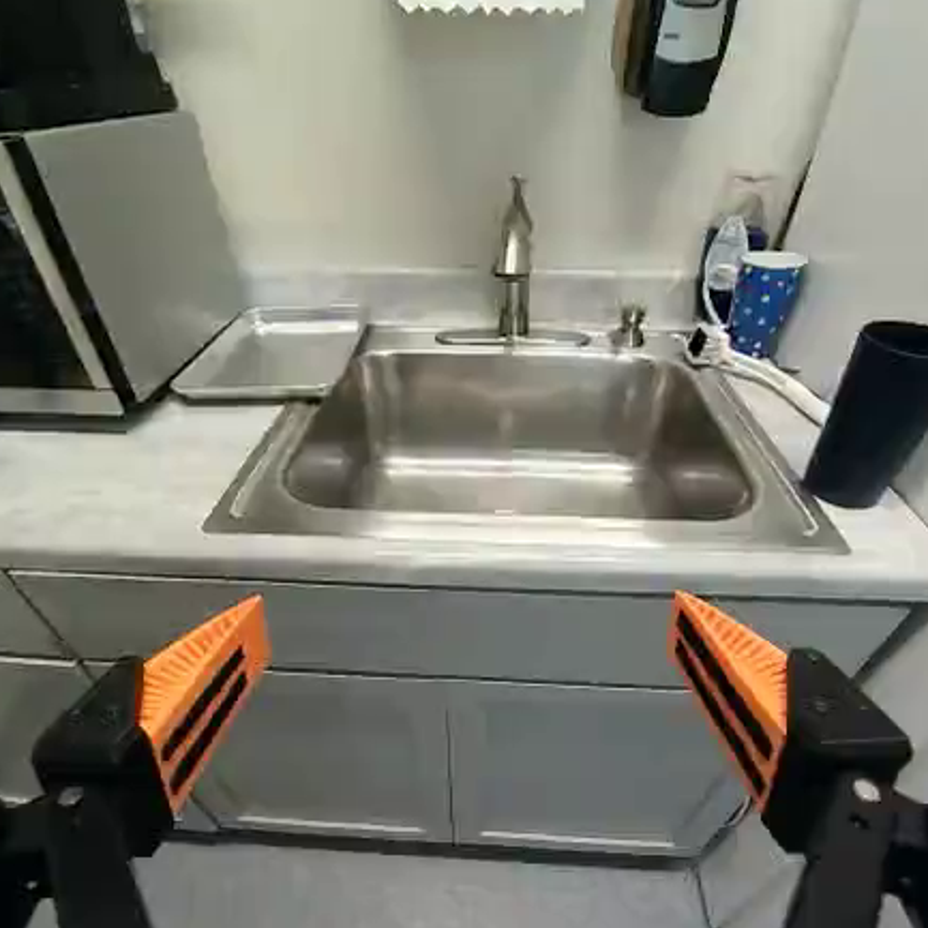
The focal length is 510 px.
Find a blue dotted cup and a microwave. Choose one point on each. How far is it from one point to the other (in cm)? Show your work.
Blue dotted cup: at (770, 277), depth ≈ 71.3 cm
Microwave: at (61, 256), depth ≈ 53.0 cm
Difference across the image ≈ 85.7 cm
Depth difference = 71.3 − 53.0 = 18.3 cm
Total distance = √(difference across the image² + depth difference²) = √(85.7² + 18.3²) = 87.6 cm
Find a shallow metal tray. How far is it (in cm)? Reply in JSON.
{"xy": [279, 352], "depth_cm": 83.7}
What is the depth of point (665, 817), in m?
0.834
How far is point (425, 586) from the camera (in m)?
0.508
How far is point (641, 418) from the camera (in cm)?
86.1
